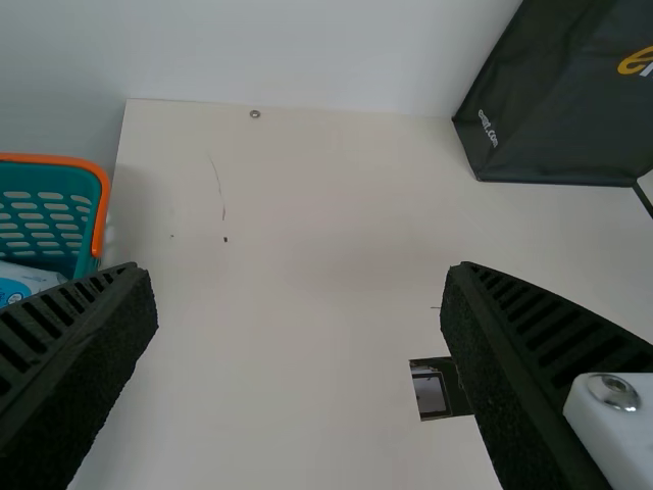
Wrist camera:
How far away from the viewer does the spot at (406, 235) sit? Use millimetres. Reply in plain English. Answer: The spot at (406, 235) lies at roughly 498 mm from the camera.
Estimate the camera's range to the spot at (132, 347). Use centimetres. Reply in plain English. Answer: The spot at (132, 347) is at a depth of 10.1 cm.
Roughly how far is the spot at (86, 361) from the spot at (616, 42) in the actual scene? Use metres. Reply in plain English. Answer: The real-world distance between the spot at (86, 361) and the spot at (616, 42) is approximately 0.528 m.
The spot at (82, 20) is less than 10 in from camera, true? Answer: No.
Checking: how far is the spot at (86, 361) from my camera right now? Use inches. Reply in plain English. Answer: From where the picture was taken, the spot at (86, 361) is about 3.2 in away.
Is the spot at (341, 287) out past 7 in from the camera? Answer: Yes.
